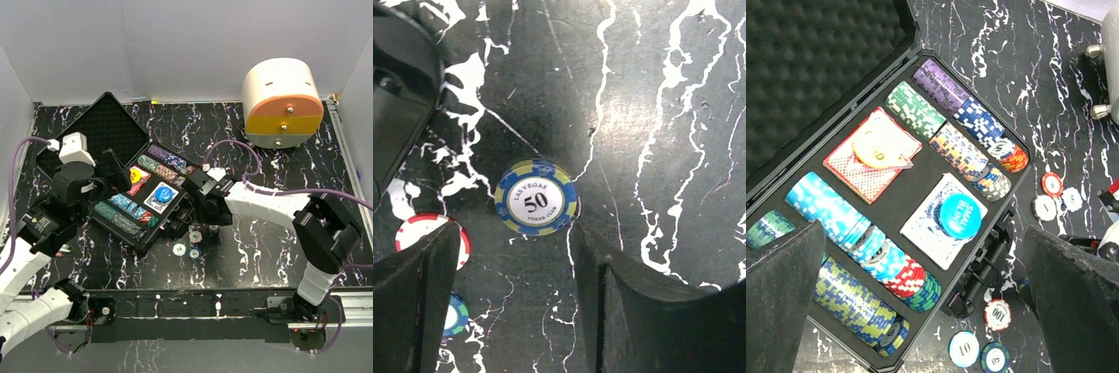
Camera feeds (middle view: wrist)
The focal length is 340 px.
From where the camera stands, is the blue-green chip at (455, 315) or the spot at (638, 81) closer? Tell me briefly.
Going with the spot at (638, 81).

From where the camera stands, is the spot at (432, 140) or the spot at (644, 273) closer? Tell me briefly.
Going with the spot at (644, 273).

From where the camera stands, is the spot at (663, 116) or the spot at (437, 15) closer? Tell me briefly.
Going with the spot at (437, 15).

From where the camera stands, is the spot at (494, 210) or the spot at (489, 330) closer? Tell me briefly.
Going with the spot at (494, 210).

What is the Euclidean distance between the spot at (432, 140) and the blue-green chip at (455, 315)? Tell me briefly.
Just about 113 millimeters.

